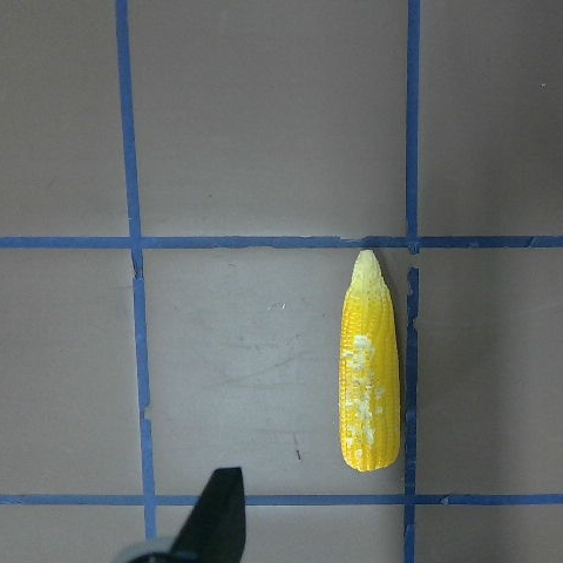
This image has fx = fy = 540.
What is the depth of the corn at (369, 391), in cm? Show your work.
True size: about 18.2 cm
Edge pixels: (369, 250), (369, 469)
Apparent size = 469 - 250 = 219 px
Distance from the camera = focal length * true size / apparent size = 540 * 18.2 / 219 = 44.9 cm
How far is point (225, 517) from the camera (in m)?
0.128
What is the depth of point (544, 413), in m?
0.494
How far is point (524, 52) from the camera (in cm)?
45.1
